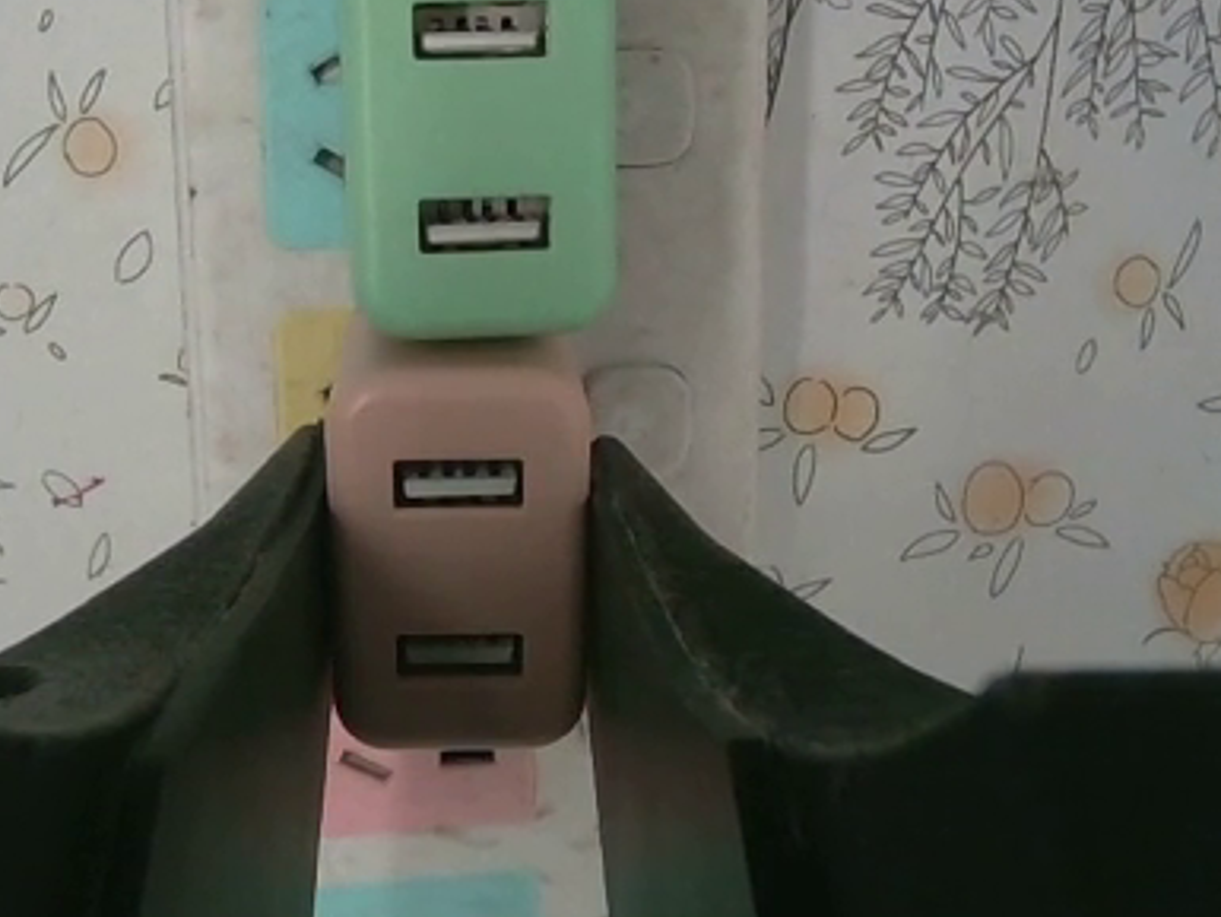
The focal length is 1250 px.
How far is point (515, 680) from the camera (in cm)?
12.3
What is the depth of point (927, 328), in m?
0.204
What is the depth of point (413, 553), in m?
0.120
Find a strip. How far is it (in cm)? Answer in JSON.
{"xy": [699, 179], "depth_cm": 16.5}
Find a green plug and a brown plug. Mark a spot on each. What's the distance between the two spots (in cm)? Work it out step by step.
Green plug: at (470, 131), depth ≈ 11.4 cm
Brown plug: at (458, 496), depth ≈ 12.1 cm
Difference across the image ≈ 3.4 cm
Depth difference = 12.1 - 11.4 = 0.7 cm
Distance = sqrt(difference across the image^2 + depth difference^2) = sqrt(3.4^2 + 0.7^2) = 3.5 cm
